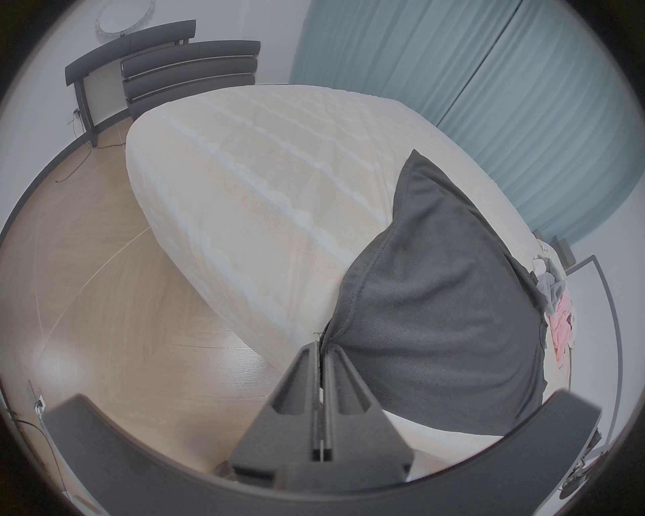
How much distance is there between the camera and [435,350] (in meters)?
0.13

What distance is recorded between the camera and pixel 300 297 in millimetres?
127

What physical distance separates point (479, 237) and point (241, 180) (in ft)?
1.28

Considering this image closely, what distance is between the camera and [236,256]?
0.13m

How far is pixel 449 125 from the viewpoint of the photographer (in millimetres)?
971

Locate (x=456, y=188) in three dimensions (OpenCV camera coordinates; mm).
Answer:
(277, -142, 289)

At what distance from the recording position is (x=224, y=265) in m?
0.13

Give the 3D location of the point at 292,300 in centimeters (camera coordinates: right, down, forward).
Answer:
(-2.2, 3.2, 12.5)

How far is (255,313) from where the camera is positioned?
12.8 cm

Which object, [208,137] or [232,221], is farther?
[208,137]

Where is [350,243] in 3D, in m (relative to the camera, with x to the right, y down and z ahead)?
(0.026, -0.013, 0.156)

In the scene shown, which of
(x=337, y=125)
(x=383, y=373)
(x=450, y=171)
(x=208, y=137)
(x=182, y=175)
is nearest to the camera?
(x=383, y=373)

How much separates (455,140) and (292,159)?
161.8cm

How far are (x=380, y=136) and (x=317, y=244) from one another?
12.83 inches

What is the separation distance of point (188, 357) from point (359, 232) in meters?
0.55

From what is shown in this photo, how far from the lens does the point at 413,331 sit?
0.13 metres

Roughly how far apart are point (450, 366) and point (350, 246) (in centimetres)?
16.0

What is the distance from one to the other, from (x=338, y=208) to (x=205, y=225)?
0.12 meters

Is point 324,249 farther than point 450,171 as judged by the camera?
No

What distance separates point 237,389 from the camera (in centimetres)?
37.7

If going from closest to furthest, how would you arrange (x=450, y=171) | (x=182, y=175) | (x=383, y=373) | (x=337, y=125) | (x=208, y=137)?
1. (x=383, y=373)
2. (x=182, y=175)
3. (x=208, y=137)
4. (x=337, y=125)
5. (x=450, y=171)

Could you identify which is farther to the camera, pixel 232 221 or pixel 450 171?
pixel 450 171

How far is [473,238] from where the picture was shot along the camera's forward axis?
0.24 meters
